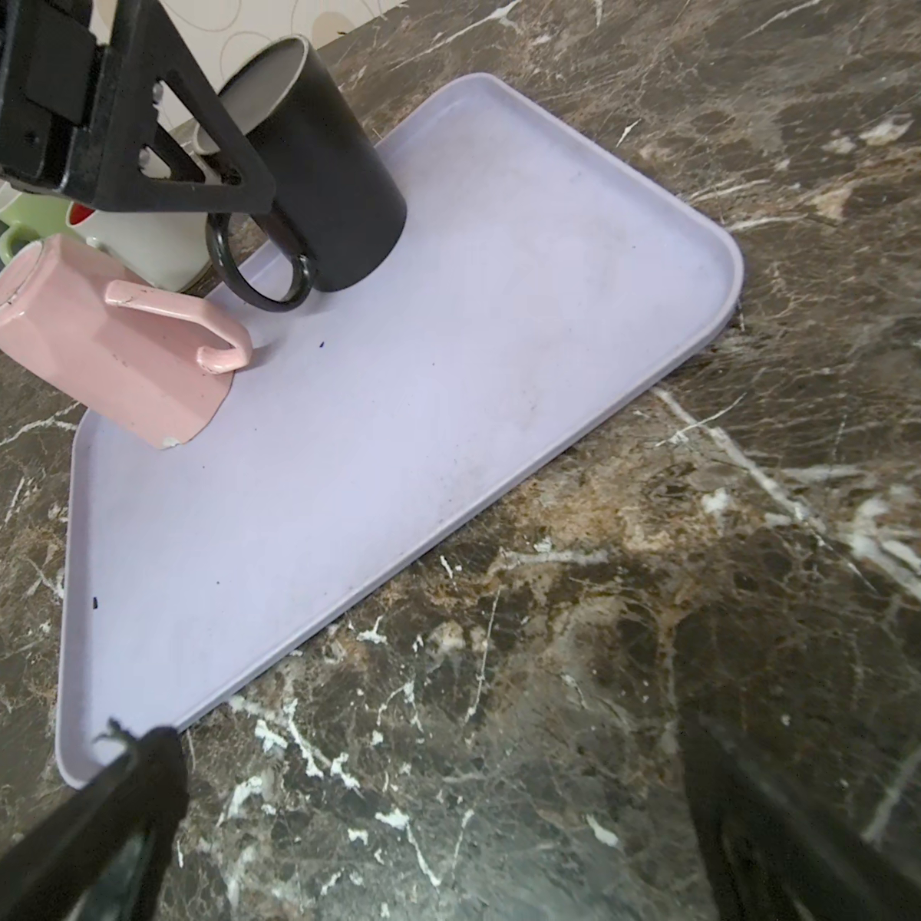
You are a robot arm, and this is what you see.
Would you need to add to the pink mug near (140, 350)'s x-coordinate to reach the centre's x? Yes.
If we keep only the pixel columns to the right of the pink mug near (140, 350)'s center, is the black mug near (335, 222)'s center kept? Yes.
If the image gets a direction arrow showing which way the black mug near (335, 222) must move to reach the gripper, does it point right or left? Right.
